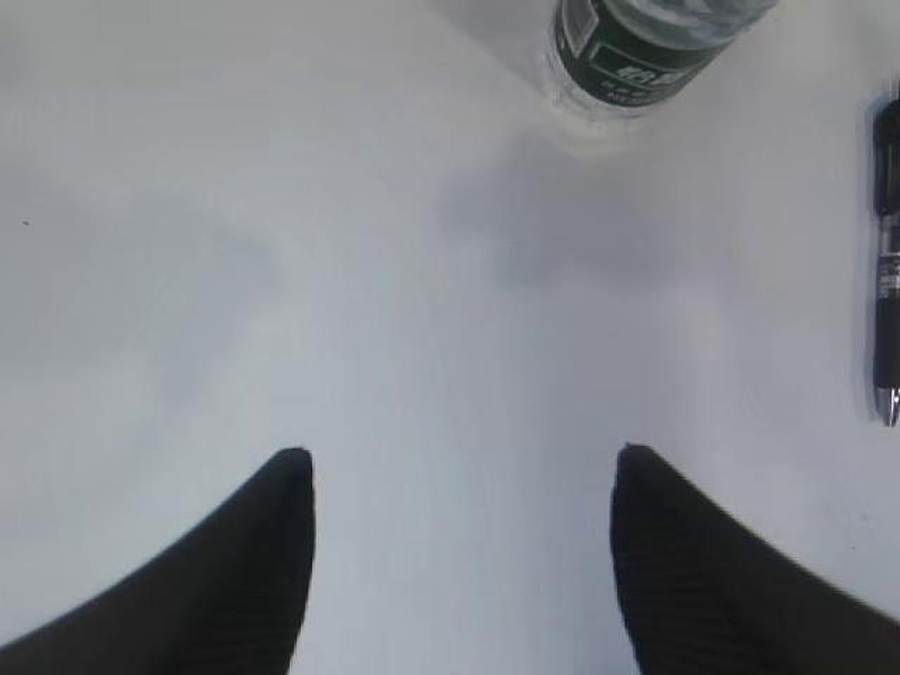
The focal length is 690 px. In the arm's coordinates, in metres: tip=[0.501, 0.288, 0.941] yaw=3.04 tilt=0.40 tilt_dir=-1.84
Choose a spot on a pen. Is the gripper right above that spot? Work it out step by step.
Pen: at (886, 266)
Where the gripper would land: (429, 404)
Offset right in the image ≈ 0.186 m
Offset up in the image ≈ 0.058 m
Image right, in the arm's axes = (cos(yaw), sin(yaw)) = (cos(3.04), sin(3.04)) = (-0.995, 0.101)
Image up, in the arm's axes = (-sin(yaw), cos(yaw)) = (-0.101, -0.995)
Move = offset right × image right + offset up × image up = 0.186 × (-0.995, 0.101) + 0.058 × (-0.101, -0.995) = (-0.191, -0.039) m
Target = tip + move = (0.501, 0.288) + (-0.191, -0.039) = (0.310, 0.249) m
Length of the move = √((-0.191)² + (-0.039)²) = 0.195 m
Lined up (within 0.02 m)? 0.195 ≥ 0.02, so no
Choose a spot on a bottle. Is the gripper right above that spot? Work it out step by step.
Bottle: at (633, 49)
Where the gripper would land: (429, 404)
Offset right in the image ≈ 0.058 m
Offset up in the image ≈ 0.114 m
Image right, in the arm's axes = (cos(yaw), sin(yaw)) = (cos(3.04), sin(3.04)) = (-0.995, 0.101)
Image up, in the arm's axes = (-sin(yaw), cos(yaw)) = (-0.101, -0.995)
Move = offset right × image right + offset up × image up = 0.058 × (-0.995, 0.101) + 0.114 × (-0.101, -0.995) = (-0.069, -0.108) m
Target = tip + move = (0.501, 0.288) + (-0.069, -0.108) = (0.432, 0.180) m
Length of the move = √((-0.069)² + (-0.108)²) = 0.128 m
Lined up (within 0.02 m)? 0.128 ≥ 0.02, so no
